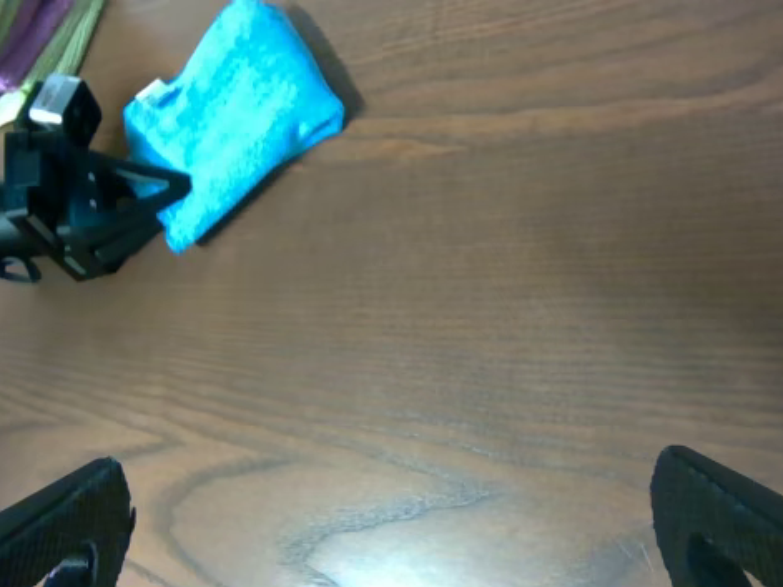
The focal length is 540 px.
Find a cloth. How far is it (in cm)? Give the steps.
Pixel: (241, 117)
Edge pixels: (155, 166), (308, 48)
Apparent span = sqrt((308 - 155)^2 + (166 - 48)^2) = 193 px
Physical span: about 13.2 cm
Depth = focal length * physical span / apparent span = 540 * 13.2 / 193 = 36.9 cm
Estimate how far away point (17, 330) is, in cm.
43.3
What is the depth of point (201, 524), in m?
0.303
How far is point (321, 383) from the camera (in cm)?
29.8
